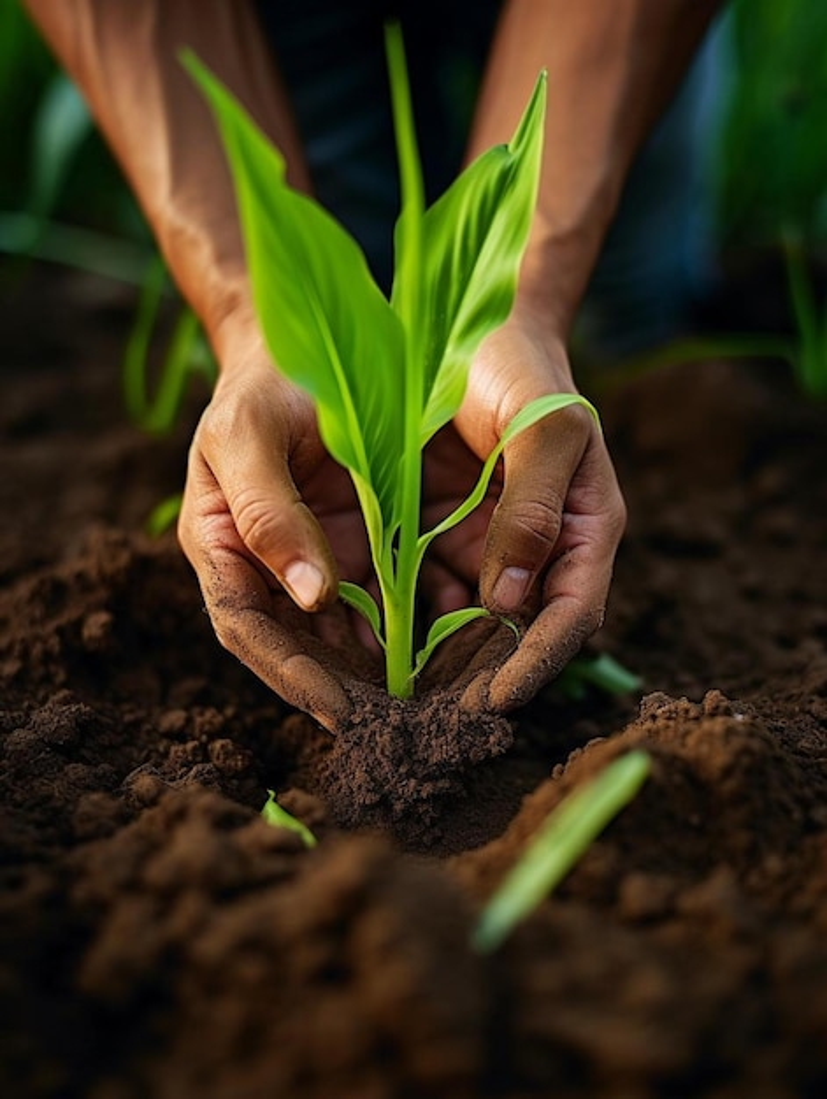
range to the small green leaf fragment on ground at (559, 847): 46.1 centimetres
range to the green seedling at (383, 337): 56.0 centimetres
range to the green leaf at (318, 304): 55.3 centimetres
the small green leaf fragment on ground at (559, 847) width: 1.3 centimetres
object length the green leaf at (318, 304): 16.8 centimetres
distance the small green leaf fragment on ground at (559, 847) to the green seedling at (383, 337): 18.8 centimetres
